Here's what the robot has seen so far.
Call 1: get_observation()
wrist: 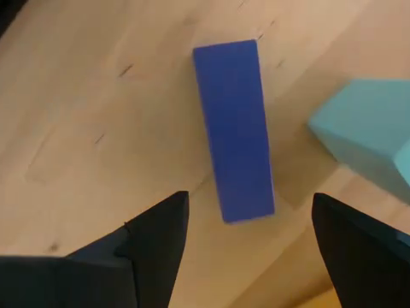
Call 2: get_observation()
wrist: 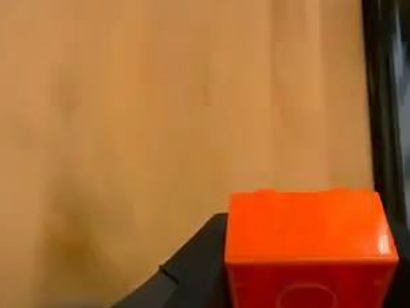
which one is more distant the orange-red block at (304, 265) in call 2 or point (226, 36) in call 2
point (226, 36) in call 2
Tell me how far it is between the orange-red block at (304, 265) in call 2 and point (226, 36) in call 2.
302 mm
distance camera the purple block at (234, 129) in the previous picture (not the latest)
121 mm
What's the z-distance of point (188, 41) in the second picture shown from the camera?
338 mm
